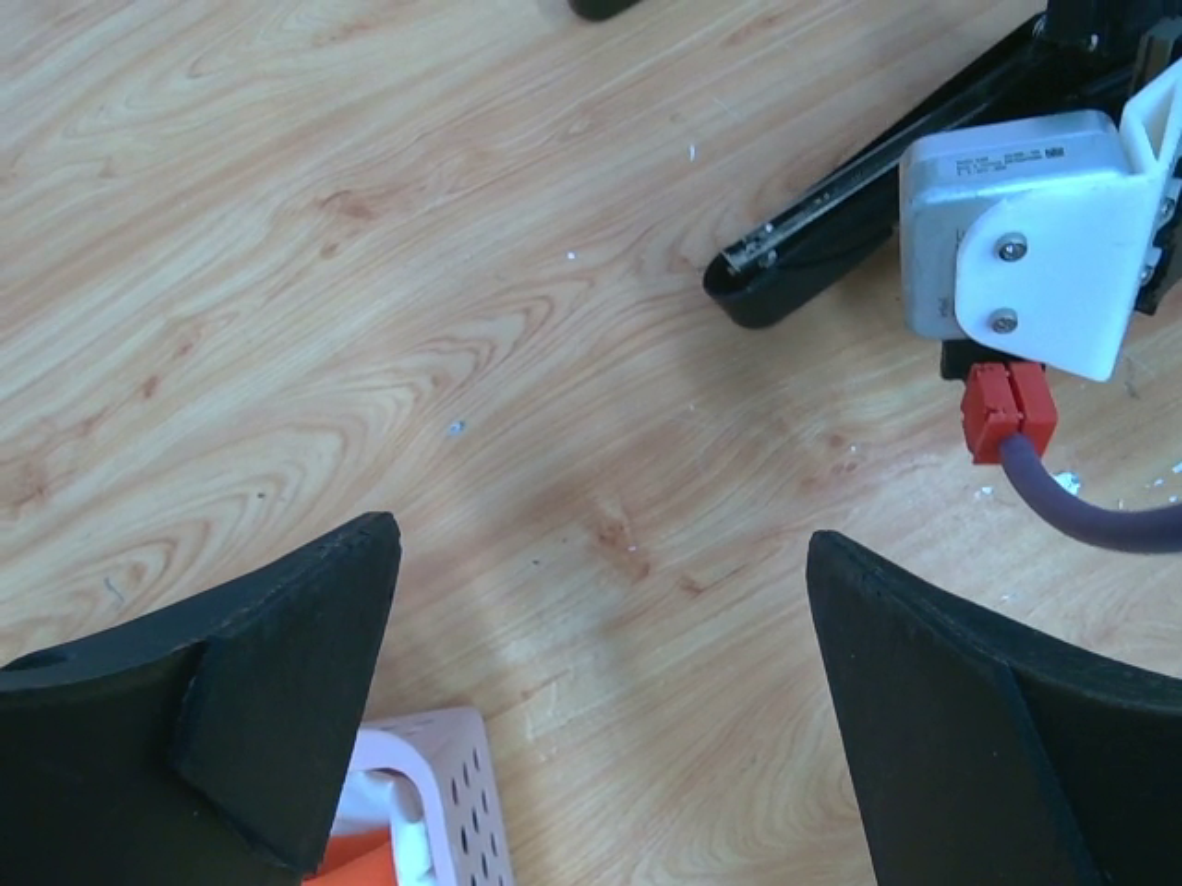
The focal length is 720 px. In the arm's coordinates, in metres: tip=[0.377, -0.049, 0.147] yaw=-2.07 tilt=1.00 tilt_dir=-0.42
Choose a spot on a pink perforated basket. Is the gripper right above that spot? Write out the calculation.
Pink perforated basket: at (436, 748)
Going straight down, the gripper lands at: (644, 541)
Gap right in the image ≈ -0.057 m
Gap up in the image ≈ -0.063 m
Image right, in the arm's axes = (cos(yaw), sin(yaw)) = (cos(-2.07), sin(-2.07)) = (-0.479, -0.878)
Image up, in the arm's axes = (-sin(yaw), cos(yaw)) = (0.878, -0.479)
Move = gap right · image right + gap up · image up = -0.057 · (-0.479, -0.878) + (-0.063) · (0.878, -0.479) = (-0.028, 0.080) m
New position = tip + move = (0.377, -0.049) + (-0.028, 0.080) = (0.349, 0.031) m
Distance to move = √((-0.028)² + 0.080²) = 0.085 m
Lined up (within 0.02 m)? 0.085 ≥ 0.02, so no
